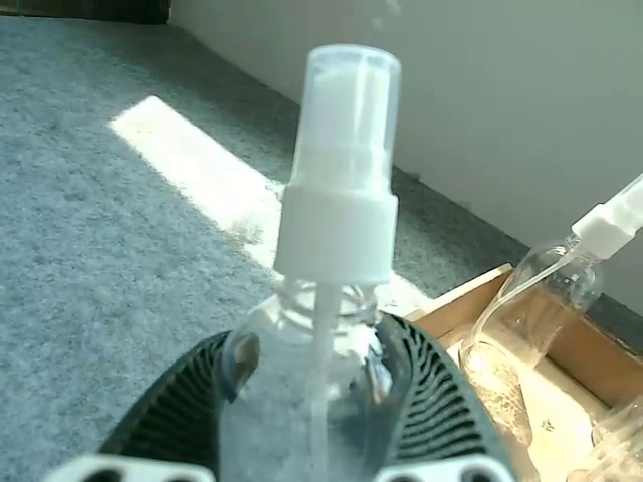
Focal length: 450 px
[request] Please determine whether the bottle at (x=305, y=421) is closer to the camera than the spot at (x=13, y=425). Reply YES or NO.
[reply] YES.
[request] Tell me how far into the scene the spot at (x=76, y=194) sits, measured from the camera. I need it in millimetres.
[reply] 309
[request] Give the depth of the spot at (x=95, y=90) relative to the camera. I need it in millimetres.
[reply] 440
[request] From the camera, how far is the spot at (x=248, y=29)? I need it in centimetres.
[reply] 58.5
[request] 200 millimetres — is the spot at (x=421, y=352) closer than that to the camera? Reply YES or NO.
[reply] YES.
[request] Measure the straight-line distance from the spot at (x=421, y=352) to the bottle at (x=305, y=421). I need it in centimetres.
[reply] 2.9
